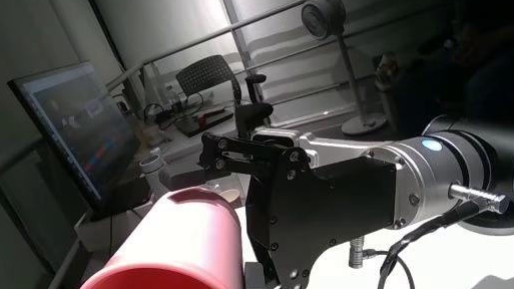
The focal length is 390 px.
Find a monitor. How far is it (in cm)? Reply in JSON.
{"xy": [83, 137], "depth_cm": 107.8}
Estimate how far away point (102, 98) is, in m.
1.40
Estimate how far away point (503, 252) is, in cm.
44.6
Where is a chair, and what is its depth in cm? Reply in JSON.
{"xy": [207, 77], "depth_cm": 281.8}
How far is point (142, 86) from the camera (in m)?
3.38
